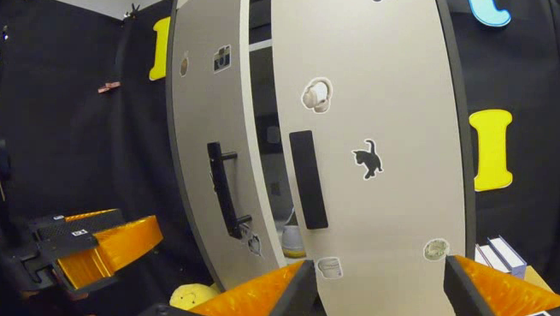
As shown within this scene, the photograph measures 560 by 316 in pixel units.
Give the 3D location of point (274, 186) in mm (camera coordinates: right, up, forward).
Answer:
(-16, -88, 757)

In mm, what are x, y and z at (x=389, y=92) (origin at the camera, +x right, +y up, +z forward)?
(149, 103, 348)

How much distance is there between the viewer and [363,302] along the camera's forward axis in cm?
40.6

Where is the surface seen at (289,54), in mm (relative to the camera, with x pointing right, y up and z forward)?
(6, 173, 384)

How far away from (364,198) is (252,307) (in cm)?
30.6

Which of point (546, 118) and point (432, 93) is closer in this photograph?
point (432, 93)

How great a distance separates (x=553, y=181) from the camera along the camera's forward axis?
0.65 m

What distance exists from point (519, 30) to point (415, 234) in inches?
38.10

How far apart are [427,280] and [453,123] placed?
298 millimetres

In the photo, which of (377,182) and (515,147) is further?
(515,147)

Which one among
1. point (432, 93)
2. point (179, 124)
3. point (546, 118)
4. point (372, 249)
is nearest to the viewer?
point (432, 93)

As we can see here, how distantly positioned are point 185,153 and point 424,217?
1.380 feet

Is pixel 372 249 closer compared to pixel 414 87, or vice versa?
pixel 414 87

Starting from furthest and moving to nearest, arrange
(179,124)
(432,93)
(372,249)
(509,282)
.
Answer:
(179,124)
(372,249)
(432,93)
(509,282)

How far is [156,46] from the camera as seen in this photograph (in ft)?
3.32

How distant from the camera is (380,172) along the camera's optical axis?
0.37 metres

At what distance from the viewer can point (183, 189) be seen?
52.1cm

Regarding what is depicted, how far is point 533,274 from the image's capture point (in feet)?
1.69

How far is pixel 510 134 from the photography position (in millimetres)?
698

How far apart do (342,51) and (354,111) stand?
10.2 centimetres

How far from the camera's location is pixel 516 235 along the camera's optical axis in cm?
73.2

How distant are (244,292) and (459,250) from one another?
1.265 ft

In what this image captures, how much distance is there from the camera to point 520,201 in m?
0.71
